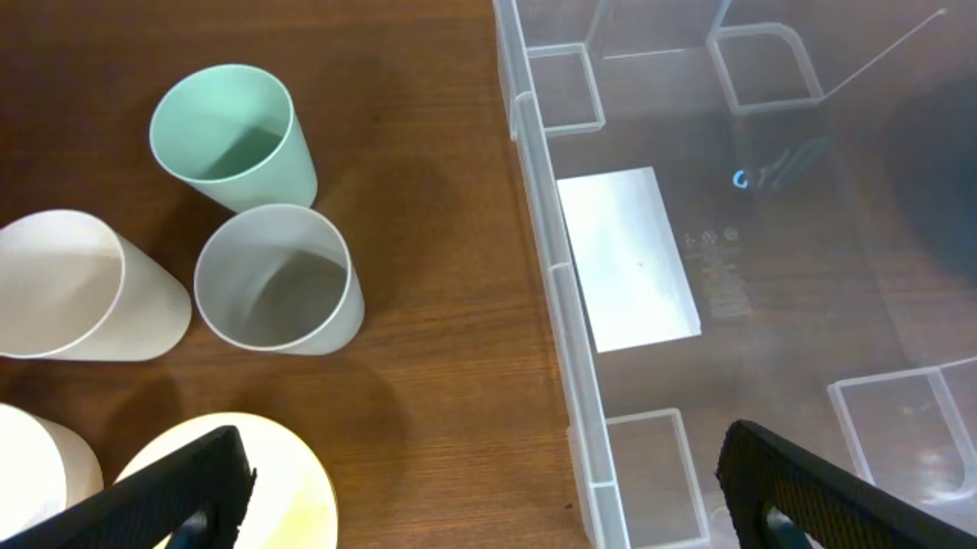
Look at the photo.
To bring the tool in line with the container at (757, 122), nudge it right.
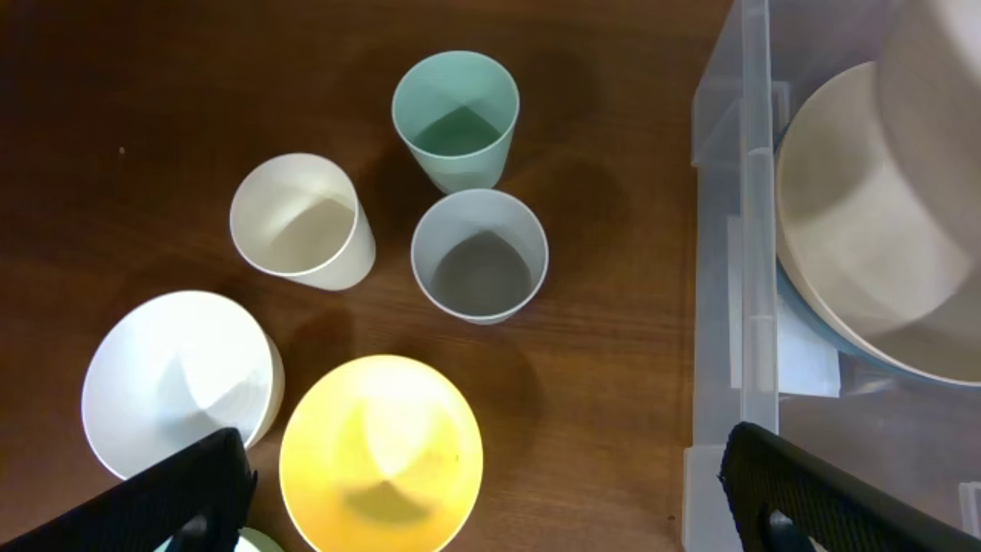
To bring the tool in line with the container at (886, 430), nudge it right.
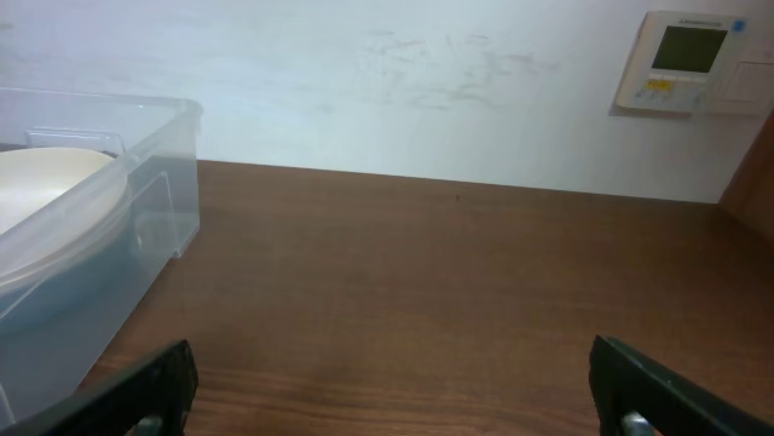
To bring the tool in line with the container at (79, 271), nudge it left.
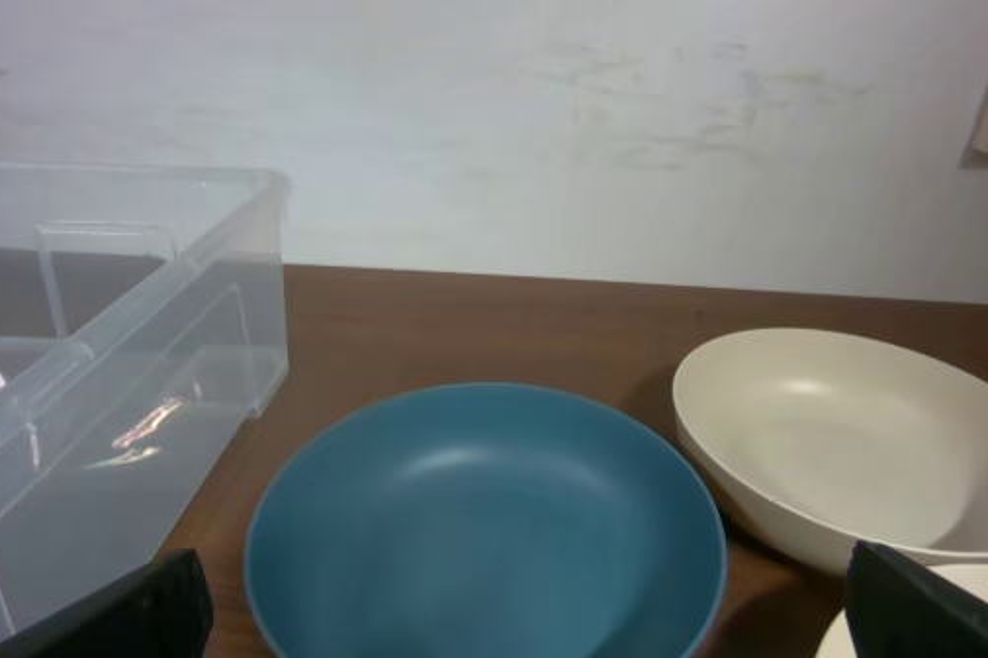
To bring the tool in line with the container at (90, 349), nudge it left.
